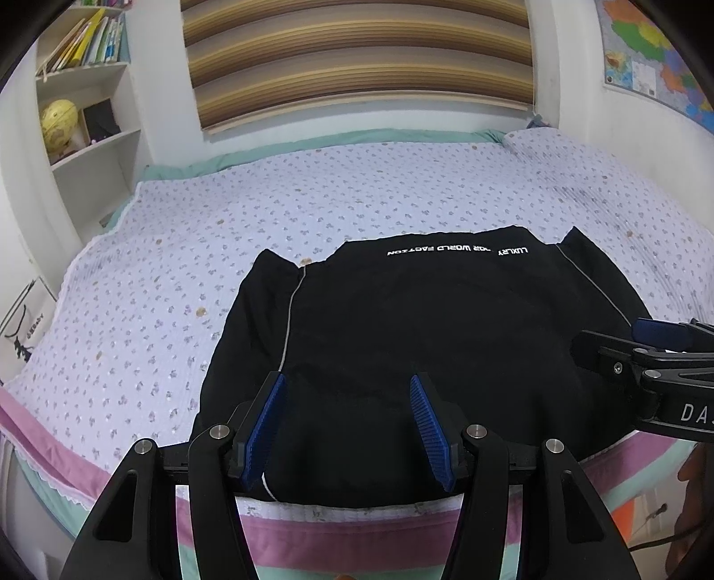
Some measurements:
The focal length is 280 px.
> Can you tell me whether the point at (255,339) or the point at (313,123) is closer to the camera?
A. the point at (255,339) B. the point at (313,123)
A
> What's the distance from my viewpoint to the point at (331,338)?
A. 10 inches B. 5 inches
A
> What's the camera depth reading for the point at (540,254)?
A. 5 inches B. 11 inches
B
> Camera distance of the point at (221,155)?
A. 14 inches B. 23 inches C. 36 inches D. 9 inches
C
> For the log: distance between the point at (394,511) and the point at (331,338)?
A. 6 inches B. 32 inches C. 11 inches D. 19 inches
A
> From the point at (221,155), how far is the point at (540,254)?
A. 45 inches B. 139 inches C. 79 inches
A
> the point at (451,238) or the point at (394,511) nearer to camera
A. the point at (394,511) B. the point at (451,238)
A
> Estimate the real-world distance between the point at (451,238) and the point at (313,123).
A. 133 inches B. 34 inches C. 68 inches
B
